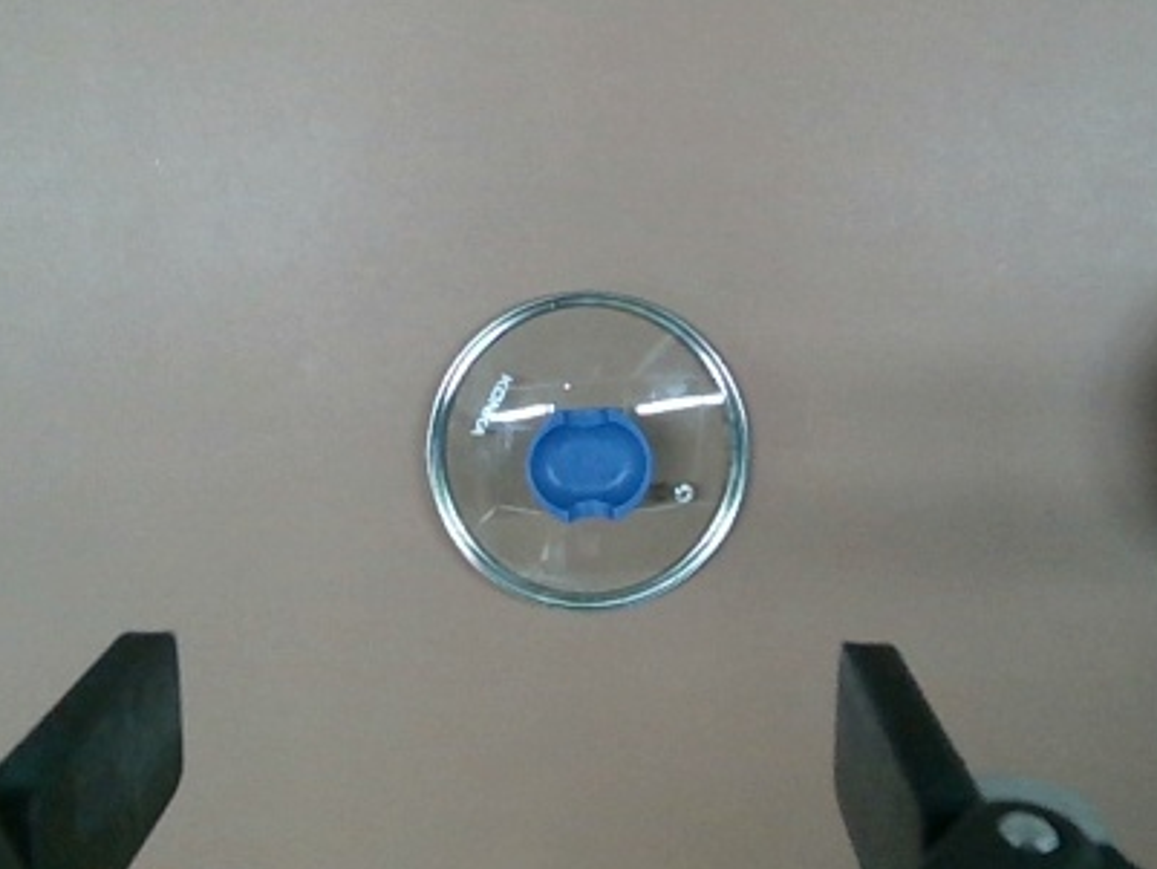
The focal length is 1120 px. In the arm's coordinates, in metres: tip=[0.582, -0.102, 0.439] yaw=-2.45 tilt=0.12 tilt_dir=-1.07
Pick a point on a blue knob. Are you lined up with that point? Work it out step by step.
Blue knob: at (587, 460)
Going straight down, the gripper lands at: (544, 433)
Offset right in the picture ≈ 0.021 m
Offset up in the picture ≈ -0.014 m
Picture right, in the arm's axes = (cos(yaw), sin(yaw)) = (cos(-2.45), sin(-2.45)) = (-0.770, -0.638)
Picture up, in the arm's axes = (-sin(yaw), cos(yaw)) = (0.638, -0.770)
Move = offset right · picture right + offset up · picture up = 0.021 · (-0.770, -0.638) + (-0.014) · (0.638, -0.770) = (-0.025, -0.003) m
Target = tip + move = (0.582, -0.102) + (-0.025, -0.003) = (0.557, -0.105) m
Distance to move = √((-0.025)² + (-0.003)²) = 0.025 m
Lined up (within 0.02 m)? 0.025 ≥ 0.02, so no
